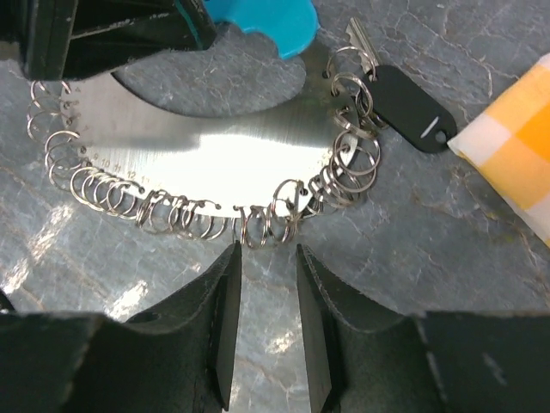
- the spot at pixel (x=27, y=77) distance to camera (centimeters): 11.0
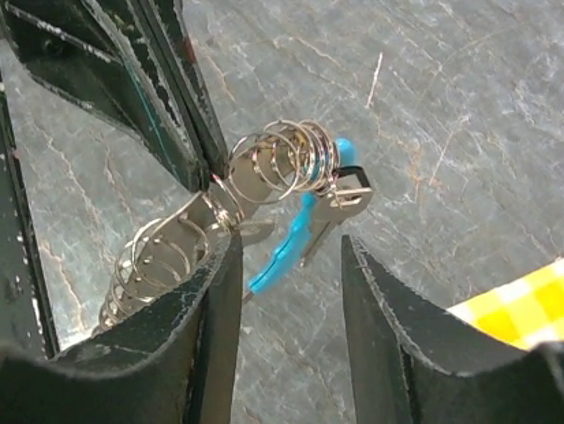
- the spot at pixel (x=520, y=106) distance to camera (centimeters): 47.6
